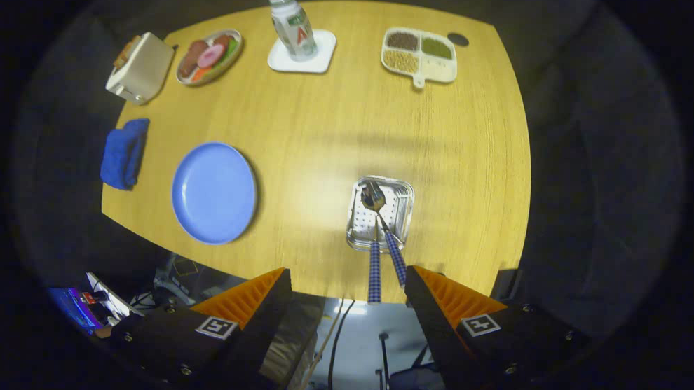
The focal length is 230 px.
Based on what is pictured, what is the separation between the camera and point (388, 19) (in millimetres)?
359

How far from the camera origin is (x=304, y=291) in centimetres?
35.4

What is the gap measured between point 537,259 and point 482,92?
36.8 cm

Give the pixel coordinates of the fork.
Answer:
(396,256)

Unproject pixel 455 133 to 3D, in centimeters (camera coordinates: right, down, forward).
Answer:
(18.1, -11.6, 34.1)

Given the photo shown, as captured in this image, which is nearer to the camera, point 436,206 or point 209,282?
point 436,206

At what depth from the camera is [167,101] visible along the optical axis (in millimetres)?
397

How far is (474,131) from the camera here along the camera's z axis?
338mm

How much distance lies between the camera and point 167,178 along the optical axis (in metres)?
0.386

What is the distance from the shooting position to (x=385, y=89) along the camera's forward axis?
35.2cm

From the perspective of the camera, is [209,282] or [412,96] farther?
[209,282]

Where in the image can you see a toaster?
(139, 68)

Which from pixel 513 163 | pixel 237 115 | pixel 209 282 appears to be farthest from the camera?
pixel 209 282

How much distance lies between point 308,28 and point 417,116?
26.3cm

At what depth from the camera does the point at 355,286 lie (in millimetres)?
348

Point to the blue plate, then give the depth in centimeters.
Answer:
(214,192), 36.3 centimeters

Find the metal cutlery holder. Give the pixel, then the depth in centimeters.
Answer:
[362, 227], 34.2 centimeters

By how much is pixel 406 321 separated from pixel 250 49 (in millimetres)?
1352

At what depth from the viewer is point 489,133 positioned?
335 millimetres

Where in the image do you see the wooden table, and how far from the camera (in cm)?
[318, 125], 35.9 cm

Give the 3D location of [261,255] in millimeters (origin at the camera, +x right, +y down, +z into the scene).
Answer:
(-145, 120, 361)

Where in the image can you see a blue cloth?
[124,152]

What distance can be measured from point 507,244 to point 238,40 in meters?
0.748
